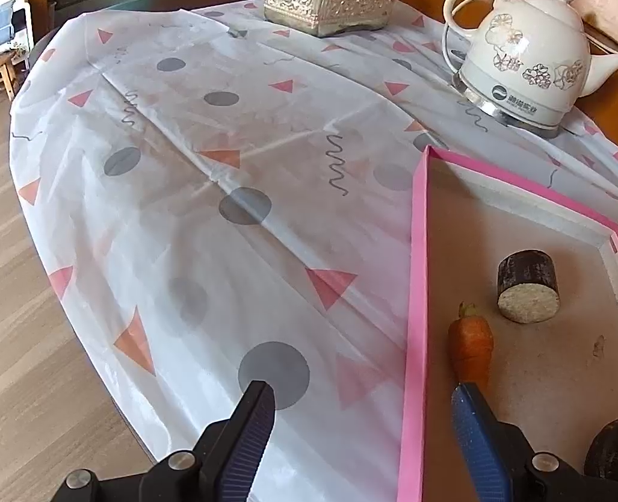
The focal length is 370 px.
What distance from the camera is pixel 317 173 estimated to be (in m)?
0.245

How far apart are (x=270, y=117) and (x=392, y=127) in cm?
10.1

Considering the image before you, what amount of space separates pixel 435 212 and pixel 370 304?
0.292 ft

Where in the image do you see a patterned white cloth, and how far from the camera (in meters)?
[221, 233], 0.198 meters

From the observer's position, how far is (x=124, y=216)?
20.1 centimetres

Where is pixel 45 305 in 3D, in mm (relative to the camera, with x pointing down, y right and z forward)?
(28, -166, 186)

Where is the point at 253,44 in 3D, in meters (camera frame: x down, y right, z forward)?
(-0.244, -0.073, 0.387)

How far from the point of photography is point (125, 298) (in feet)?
0.590

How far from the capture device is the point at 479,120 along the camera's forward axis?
0.336 m

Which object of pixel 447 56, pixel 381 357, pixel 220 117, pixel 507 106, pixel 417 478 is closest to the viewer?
pixel 417 478

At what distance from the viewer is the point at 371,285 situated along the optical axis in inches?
7.48

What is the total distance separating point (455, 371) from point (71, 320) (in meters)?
0.211

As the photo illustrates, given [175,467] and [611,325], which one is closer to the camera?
[175,467]

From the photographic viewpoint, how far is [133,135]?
24.7 centimetres

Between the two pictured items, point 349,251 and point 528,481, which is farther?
point 349,251

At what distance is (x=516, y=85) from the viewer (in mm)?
336

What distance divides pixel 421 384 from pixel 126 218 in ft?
0.596

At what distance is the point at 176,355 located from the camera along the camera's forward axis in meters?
0.163
